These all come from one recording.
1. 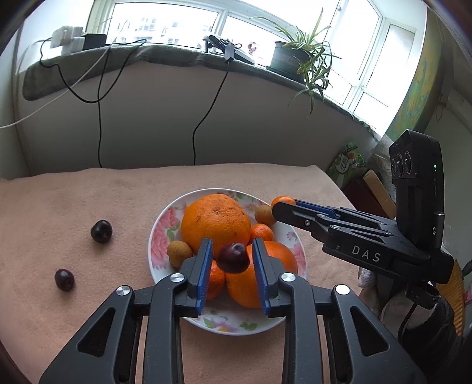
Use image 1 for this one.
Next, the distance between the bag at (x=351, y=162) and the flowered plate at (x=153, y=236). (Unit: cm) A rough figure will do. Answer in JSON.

{"answer_cm": 83}

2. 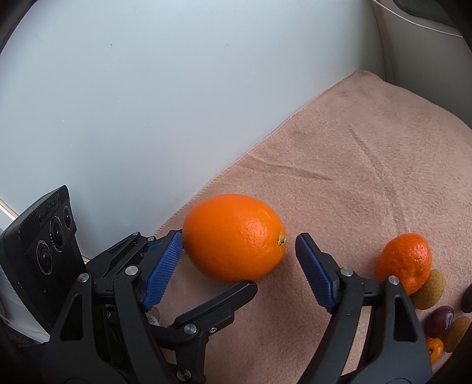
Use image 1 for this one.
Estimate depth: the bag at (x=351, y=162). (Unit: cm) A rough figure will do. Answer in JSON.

{"answer_cm": 69}

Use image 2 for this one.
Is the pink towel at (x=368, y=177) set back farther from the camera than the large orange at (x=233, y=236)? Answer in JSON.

{"answer": true}

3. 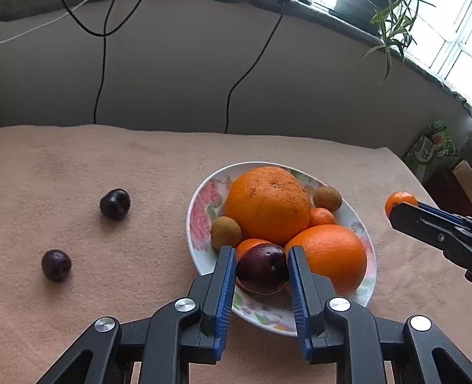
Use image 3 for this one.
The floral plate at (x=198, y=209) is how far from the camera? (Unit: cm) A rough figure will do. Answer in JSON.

{"answer_cm": 22}

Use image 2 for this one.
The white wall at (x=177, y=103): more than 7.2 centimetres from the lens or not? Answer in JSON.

{"answer": true}

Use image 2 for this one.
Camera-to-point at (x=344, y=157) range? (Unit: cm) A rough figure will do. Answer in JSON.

{"answer_cm": 15}

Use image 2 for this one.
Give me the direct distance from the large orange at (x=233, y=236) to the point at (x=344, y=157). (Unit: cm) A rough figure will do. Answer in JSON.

{"answer_cm": 12}

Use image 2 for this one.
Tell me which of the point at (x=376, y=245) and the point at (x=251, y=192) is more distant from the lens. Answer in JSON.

{"answer": "point at (x=251, y=192)"}

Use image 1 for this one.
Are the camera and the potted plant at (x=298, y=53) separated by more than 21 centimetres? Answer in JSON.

{"answer": true}

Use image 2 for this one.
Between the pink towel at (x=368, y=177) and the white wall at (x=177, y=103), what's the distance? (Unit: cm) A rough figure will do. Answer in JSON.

{"answer_cm": 17}

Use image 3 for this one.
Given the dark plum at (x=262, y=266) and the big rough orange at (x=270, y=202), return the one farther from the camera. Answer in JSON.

{"answer": "big rough orange"}

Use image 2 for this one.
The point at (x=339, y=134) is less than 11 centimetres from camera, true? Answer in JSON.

{"answer": false}

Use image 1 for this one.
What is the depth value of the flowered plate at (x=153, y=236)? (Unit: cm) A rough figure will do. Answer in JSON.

{"answer_cm": 17}

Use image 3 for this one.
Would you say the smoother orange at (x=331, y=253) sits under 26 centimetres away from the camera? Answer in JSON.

{"answer": true}

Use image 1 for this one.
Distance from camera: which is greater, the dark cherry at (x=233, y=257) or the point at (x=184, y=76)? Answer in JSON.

{"answer": "point at (x=184, y=76)"}

